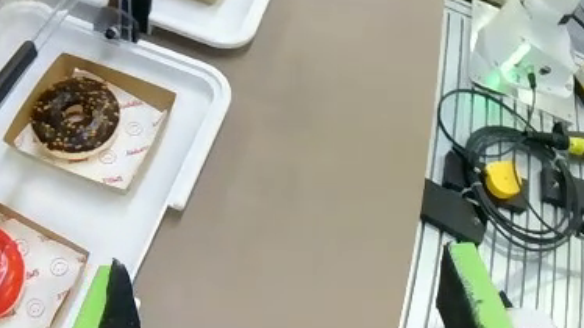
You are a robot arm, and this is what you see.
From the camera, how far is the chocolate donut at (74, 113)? 57.4 centimetres
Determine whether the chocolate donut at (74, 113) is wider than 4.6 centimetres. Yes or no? Yes
